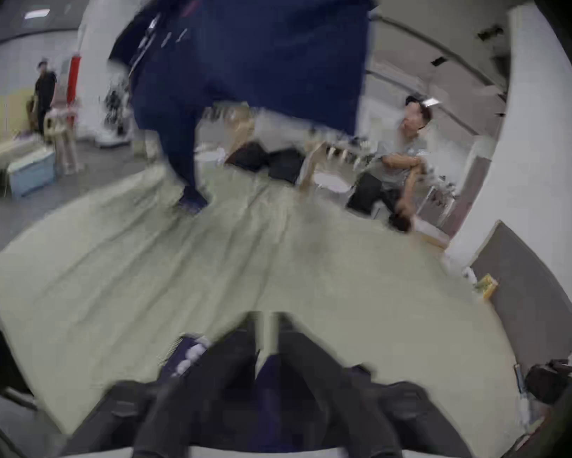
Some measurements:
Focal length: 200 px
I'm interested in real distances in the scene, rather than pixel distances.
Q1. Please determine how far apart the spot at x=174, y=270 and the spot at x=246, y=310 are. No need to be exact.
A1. About 20 cm.

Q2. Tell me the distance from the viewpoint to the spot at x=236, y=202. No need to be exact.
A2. The camera is 77 cm from the spot at x=236, y=202.

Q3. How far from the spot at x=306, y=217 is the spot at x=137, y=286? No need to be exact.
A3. Roughly 65 cm in a straight line.

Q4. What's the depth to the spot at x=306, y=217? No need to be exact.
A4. Roughly 83 cm.

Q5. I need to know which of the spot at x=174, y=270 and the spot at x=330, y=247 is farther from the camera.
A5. The spot at x=330, y=247 lies farther out.

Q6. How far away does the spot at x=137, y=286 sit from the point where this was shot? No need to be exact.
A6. 34 cm.

